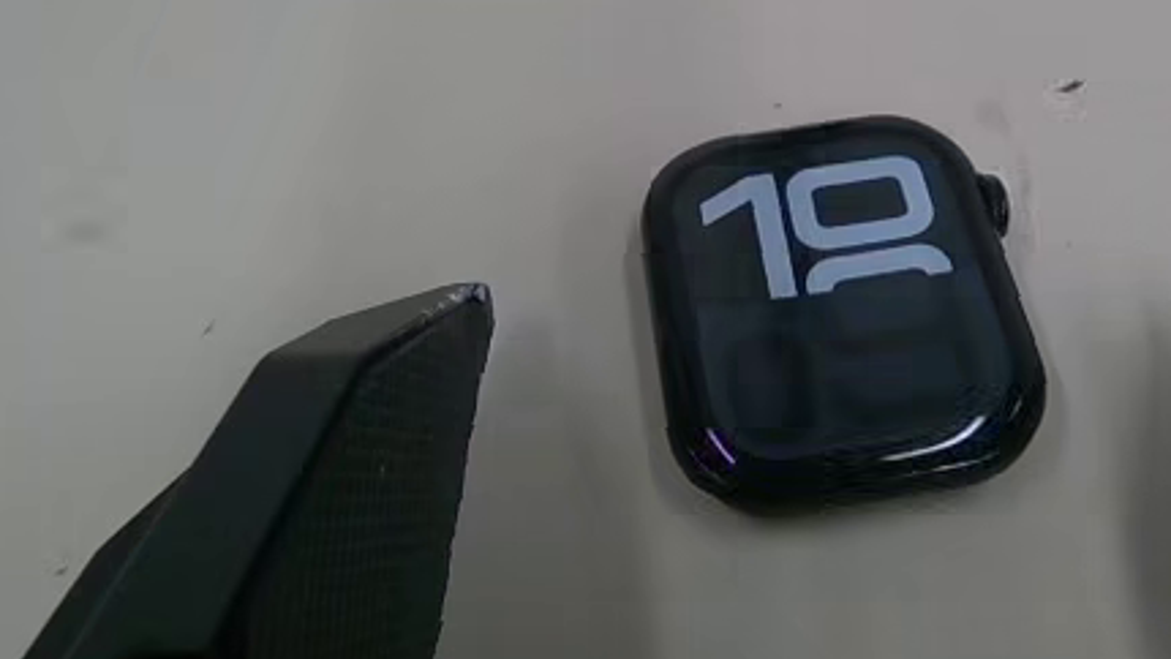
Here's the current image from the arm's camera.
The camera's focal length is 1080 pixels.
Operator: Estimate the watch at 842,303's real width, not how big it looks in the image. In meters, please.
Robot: 0.036 meters
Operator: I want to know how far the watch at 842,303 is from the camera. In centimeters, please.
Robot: 10.3 centimeters
